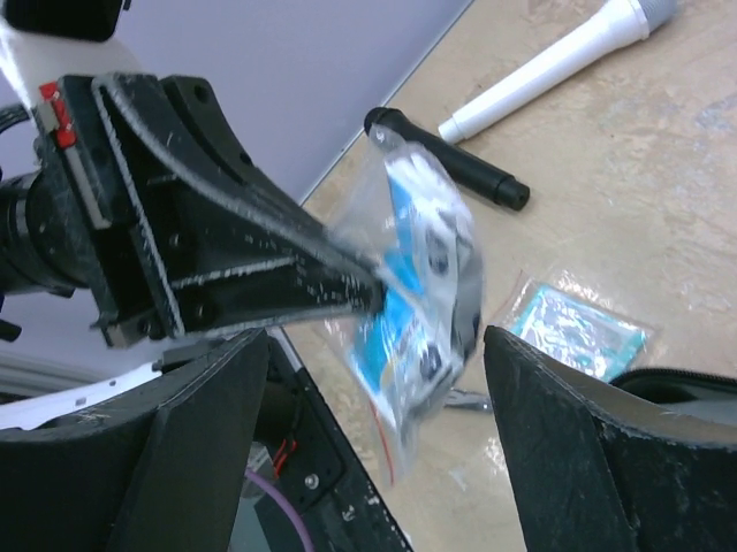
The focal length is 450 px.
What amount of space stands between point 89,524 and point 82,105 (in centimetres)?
13.7

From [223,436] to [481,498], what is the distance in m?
0.30

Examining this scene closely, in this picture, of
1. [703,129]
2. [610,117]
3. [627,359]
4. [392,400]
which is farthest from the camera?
[610,117]

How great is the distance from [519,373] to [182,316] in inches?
4.90

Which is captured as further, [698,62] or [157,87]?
[698,62]

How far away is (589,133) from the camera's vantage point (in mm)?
412

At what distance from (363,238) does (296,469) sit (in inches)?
14.21

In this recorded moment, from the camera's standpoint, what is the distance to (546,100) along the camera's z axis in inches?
17.81

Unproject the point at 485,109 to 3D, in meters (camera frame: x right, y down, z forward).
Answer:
(0.110, -0.177, 0.461)

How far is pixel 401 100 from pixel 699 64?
12.71 inches

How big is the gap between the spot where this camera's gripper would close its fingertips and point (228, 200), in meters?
0.07

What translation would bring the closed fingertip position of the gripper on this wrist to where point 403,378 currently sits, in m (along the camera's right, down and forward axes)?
(0.010, 0.014, 0.002)

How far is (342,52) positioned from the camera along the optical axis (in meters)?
0.59

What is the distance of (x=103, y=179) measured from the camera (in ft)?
0.49

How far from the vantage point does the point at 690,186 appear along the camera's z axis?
0.35m

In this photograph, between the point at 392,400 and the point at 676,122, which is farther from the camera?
the point at 676,122

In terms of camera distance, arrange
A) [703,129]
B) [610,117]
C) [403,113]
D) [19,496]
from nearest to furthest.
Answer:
1. [19,496]
2. [703,129]
3. [610,117]
4. [403,113]

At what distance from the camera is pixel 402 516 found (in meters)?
0.38

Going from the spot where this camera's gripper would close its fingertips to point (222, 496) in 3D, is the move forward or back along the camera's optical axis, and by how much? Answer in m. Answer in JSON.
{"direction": "back", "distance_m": 0.042}

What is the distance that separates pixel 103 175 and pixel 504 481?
0.33m

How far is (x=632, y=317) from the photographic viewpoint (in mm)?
337

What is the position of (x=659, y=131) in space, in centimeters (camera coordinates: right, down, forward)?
(23.7, -12.7, 37.6)

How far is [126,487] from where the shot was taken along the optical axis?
0.07m

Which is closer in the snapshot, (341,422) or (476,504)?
(476,504)

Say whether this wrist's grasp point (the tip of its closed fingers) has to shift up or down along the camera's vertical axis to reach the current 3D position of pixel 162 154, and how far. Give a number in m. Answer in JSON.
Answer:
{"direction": "up", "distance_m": 0.061}

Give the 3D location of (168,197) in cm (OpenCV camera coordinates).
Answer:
(-7.7, -3.2, 16.6)

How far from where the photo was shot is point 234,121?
1.884ft
